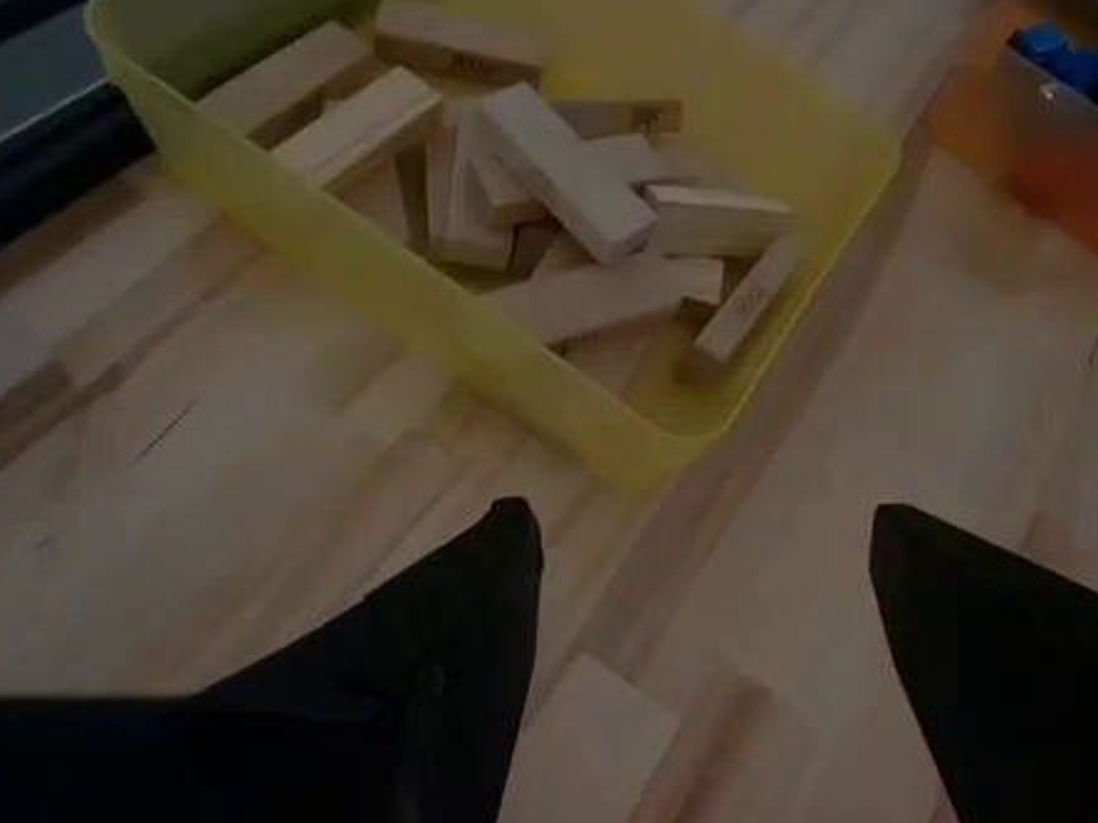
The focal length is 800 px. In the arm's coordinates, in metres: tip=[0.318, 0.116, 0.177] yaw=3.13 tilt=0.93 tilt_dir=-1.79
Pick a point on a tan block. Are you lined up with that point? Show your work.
Tan block: at (594, 747)
Going straight down, the gripper lands at: (536, 749)
Error right in the picture ~ 0.019 m
Error up in the picture ~ 0.001 m
Picture right, in the arm's axes = (cos(yaw), sin(yaw)) = (cos(3.13), sin(3.13)) = (-1.000, 0.012)
Picture up, in the arm's axes = (-sin(yaw), cos(yaw)) = (-0.012, -1.000)
Move = error right * picture right + error up * picture up = 0.019 * (-1.000, 0.012) + 0.001 * (-0.012, -1.000) = (-0.019, -0.001) m
Target = tip + move = (0.318, 0.116) + (-0.019, -0.001) = (0.299, 0.115) m
Distance to move = sqrt((-0.019)**2 + (-0.001)**2) = 0.019 m
Lined up (within 0.02 m)? 0.019 < 0.02, so yes
